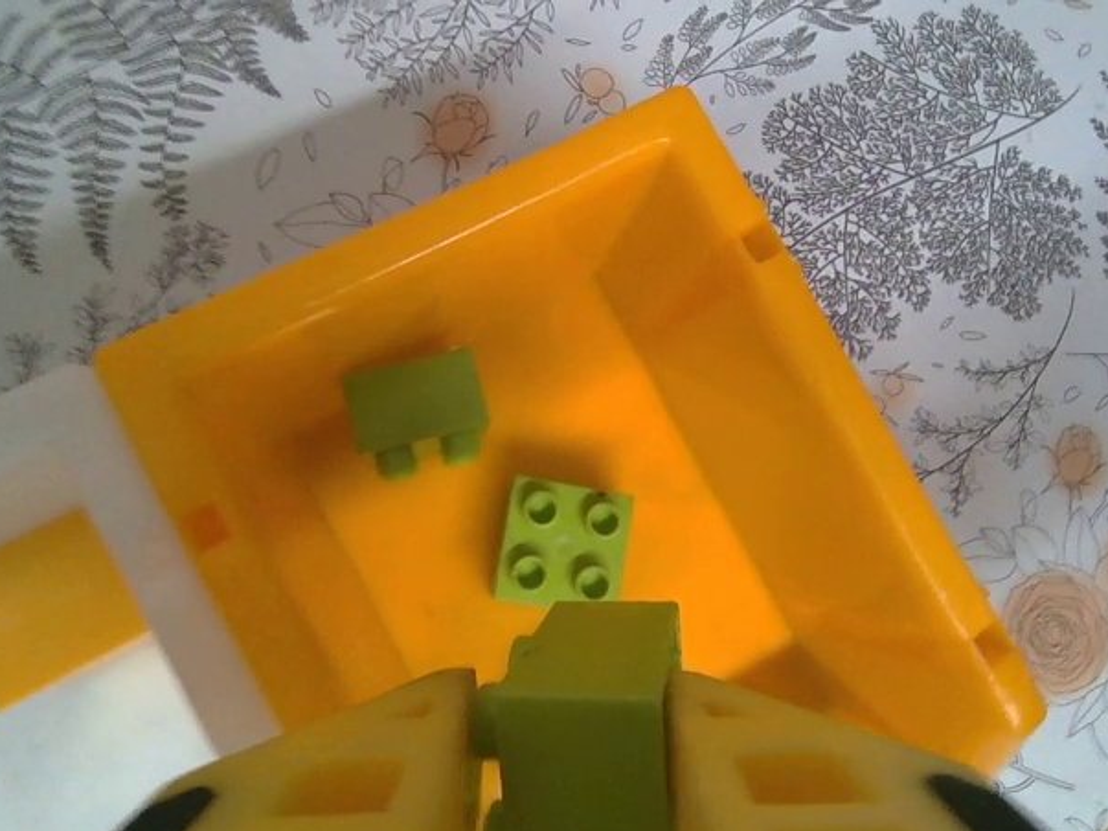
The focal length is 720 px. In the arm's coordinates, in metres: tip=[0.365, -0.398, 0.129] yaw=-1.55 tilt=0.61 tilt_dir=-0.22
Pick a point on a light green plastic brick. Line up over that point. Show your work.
Light green plastic brick: pixel (596, 671)
Spot straight below the gripper: (569, 704)
Offset right in the picture ≈ 0.001 m
Offset up in the picture ≈ 0.006 m
Picture right, in the arm's axes = (cos(yaw), sin(yaw)) = (cos(-1.55), sin(-1.55)) = (0.021, -1.000)
Picture up, in the arm's axes = (-sin(yaw), cos(yaw)) = (1.000, 0.021)
Move = offset right · picture right + offset up · picture up = 0.001 · (0.021, -1.000) + 0.006 · (1.000, 0.021) = (0.006, -0.001) m
New position = tip + move = (0.365, -0.398) + (0.006, -0.001) = (0.371, -0.399) m
Length of the move = √(0.006² + (-0.001)²) = 0.006 m
Lined up already (within 0.02 m)? 0.006 < 0.02, so yes
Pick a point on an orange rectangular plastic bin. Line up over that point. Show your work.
Orange rectangular plastic bin: pixel (862, 552)
Spot straight below the gripper: (569, 704)
Offset right in the picture ≈ 0.071 m
Offset up in the picture ≈ 0.018 m
Picture right, in the arm's axes = (cos(yaw), sin(yaw)) = (cos(-1.55), sin(-1.55)) = (0.021, -1.000)
Picture up, in the arm's axes = (-sin(yaw), cos(yaw)) = (1.000, 0.021)
Move = offset right · picture right + offset up · picture up = 0.071 · (0.021, -1.000) + 0.018 · (1.000, 0.021) = (0.019, -0.071) m
New position = tip + move = (0.365, -0.398) + (0.019, -0.071) = (0.384, -0.469) m
Length of the move = √(0.019² + (-0.071)²) = 0.073 m
Lined up already (within 0.02 m)? 0.073 ≥ 0.02, so no
